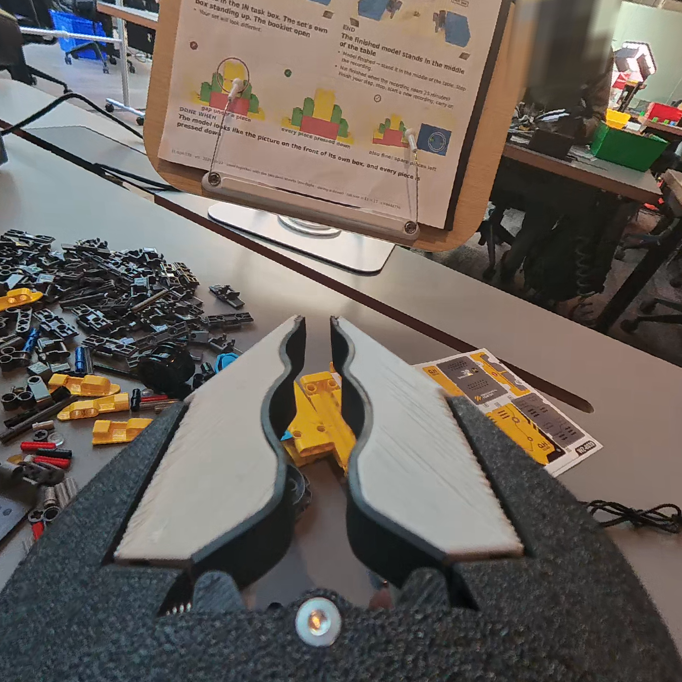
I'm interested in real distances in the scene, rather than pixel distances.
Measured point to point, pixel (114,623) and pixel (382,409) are 6.2 centimetres apart.
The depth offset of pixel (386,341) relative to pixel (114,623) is 32.3 centimetres.
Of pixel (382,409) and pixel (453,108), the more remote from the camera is pixel (453,108).
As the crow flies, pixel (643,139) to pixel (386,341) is 168.5 centimetres.
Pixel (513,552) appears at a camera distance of 6.4 centimetres.
